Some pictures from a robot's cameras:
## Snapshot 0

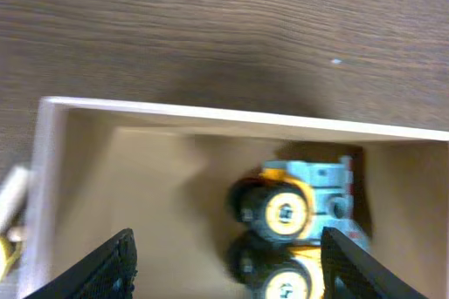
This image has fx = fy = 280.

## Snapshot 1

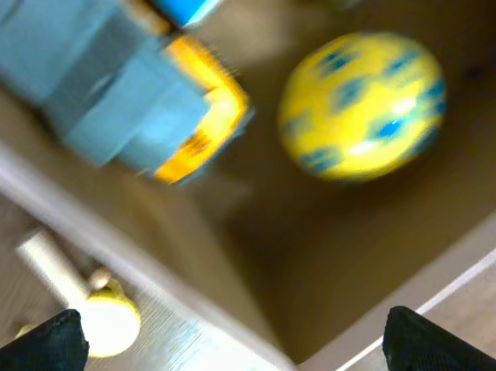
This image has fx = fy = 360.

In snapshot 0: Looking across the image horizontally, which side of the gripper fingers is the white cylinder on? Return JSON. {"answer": "left"}
